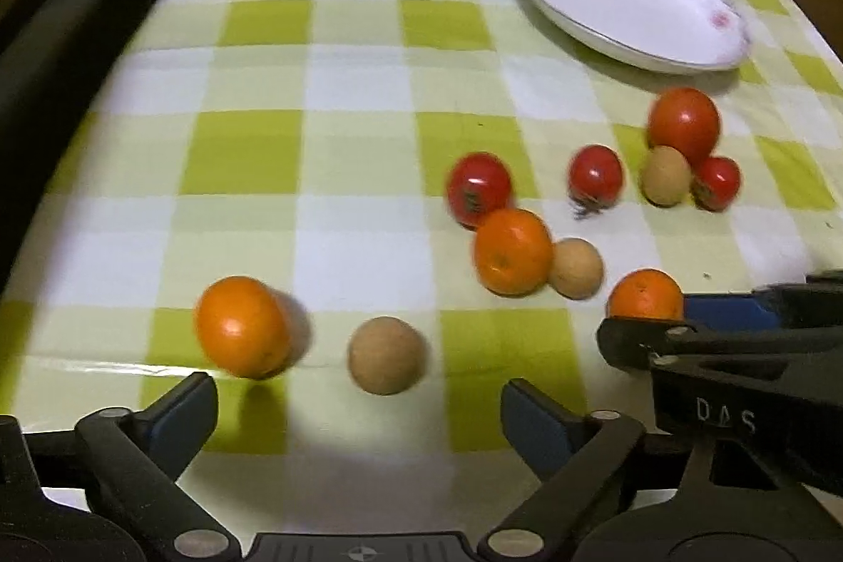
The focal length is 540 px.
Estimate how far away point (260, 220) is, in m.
0.23
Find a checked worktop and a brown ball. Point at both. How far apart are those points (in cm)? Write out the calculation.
Checked worktop: pixel (257, 81), depth ≈ 27.7 cm
Brown ball: pixel (386, 355), depth ≈ 17.8 cm
Offset across the image ≈ 14.6 cm
Depth offset = 27.7 - 17.8 = 9.9 cm
Distance = √(offset across the image² + depth offset²) = √(14.6² + 9.9²) = 17.6 cm
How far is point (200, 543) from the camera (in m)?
0.06
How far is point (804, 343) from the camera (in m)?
0.10
